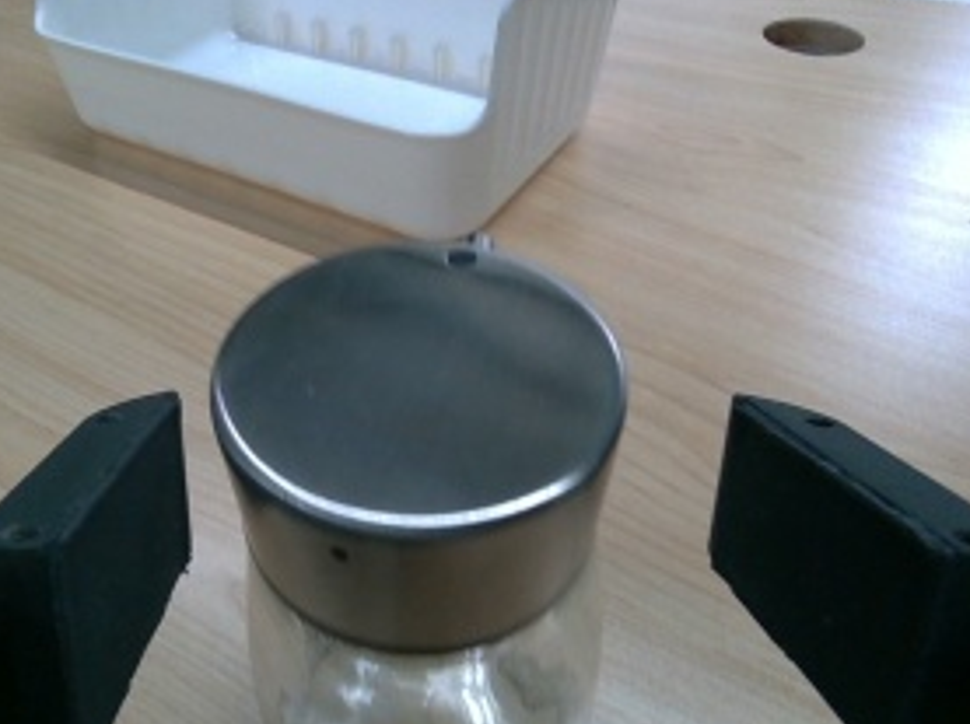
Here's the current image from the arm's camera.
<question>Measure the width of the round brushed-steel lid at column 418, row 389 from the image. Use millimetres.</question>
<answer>approximately 44 mm</answer>
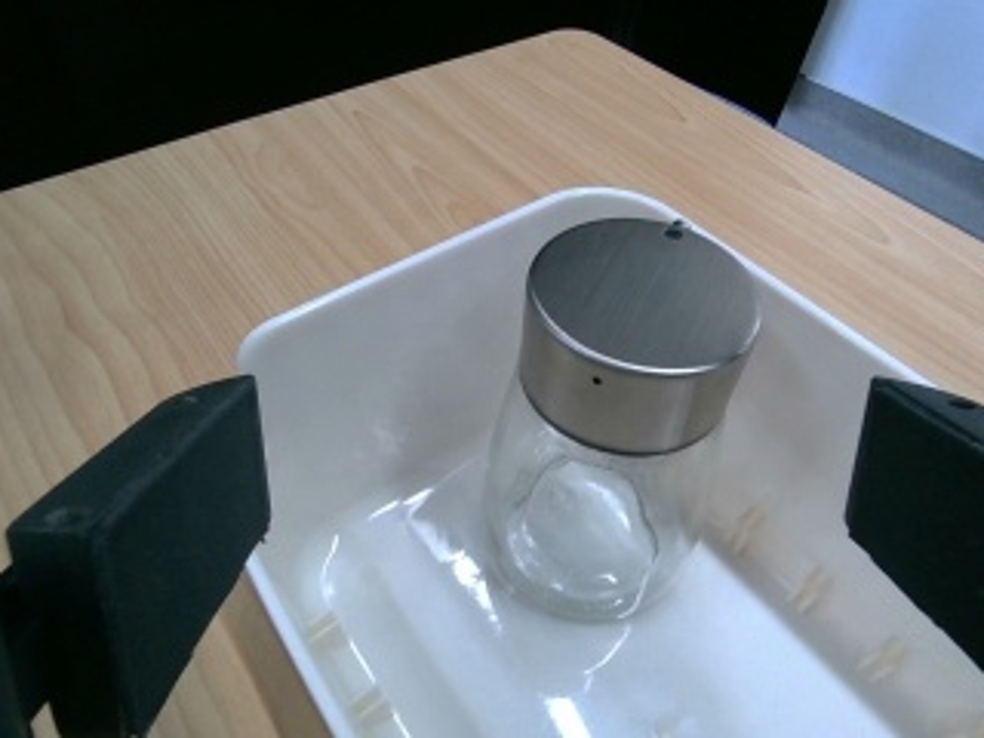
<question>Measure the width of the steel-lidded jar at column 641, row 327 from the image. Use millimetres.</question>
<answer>approximately 50 mm</answer>
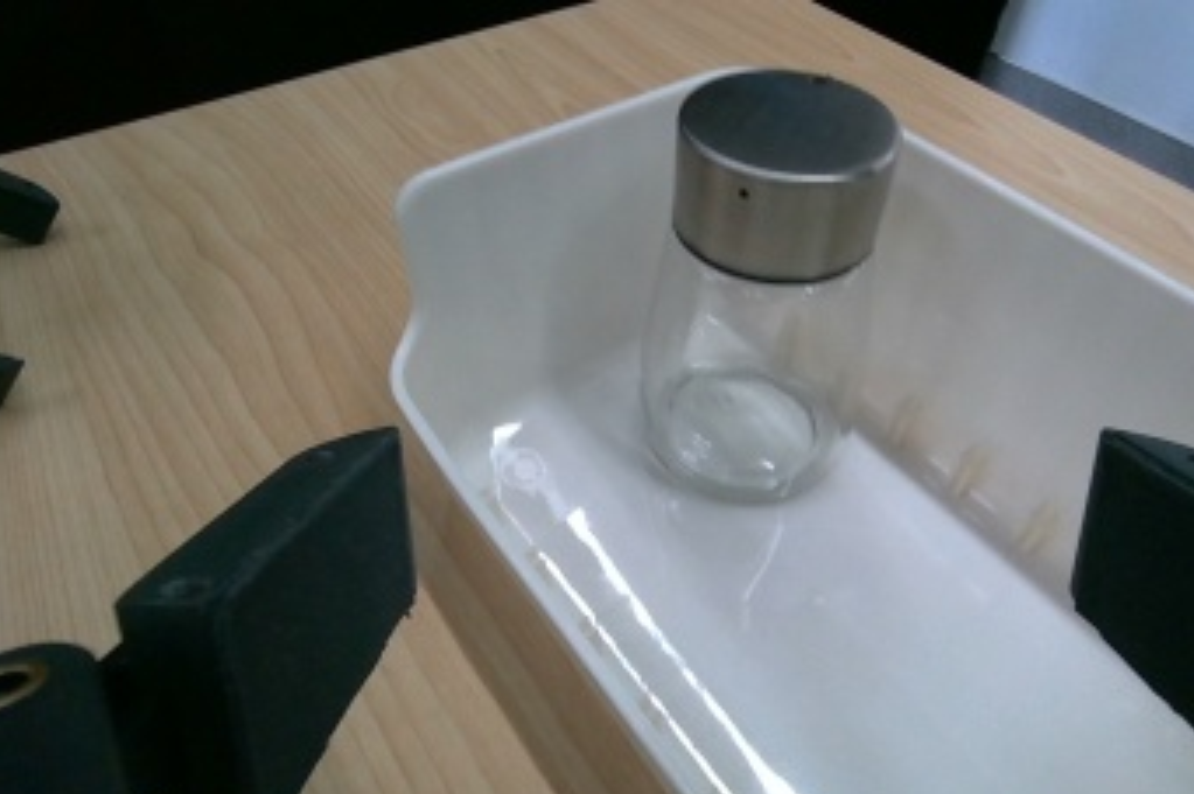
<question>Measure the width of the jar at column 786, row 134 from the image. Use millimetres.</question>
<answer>approximately 51 mm</answer>
